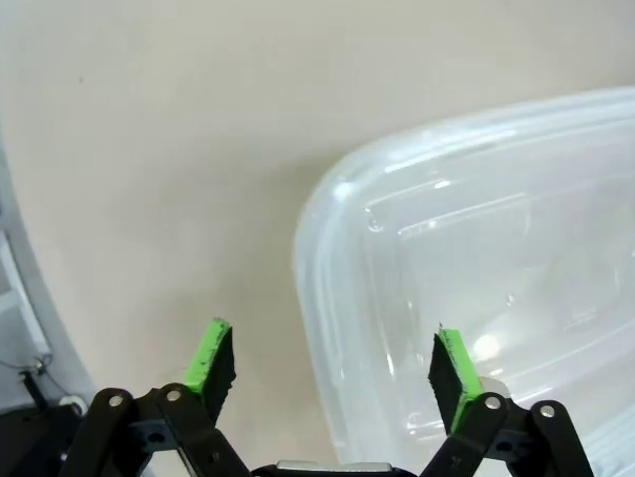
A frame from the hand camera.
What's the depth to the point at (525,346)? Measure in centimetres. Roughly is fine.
~21 centimetres

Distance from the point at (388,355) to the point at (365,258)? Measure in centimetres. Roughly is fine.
~6 centimetres

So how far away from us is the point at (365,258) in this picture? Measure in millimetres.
~203 millimetres

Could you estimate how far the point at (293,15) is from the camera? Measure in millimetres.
~180 millimetres

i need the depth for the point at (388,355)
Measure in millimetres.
~214 millimetres

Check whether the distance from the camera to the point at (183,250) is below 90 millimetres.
no

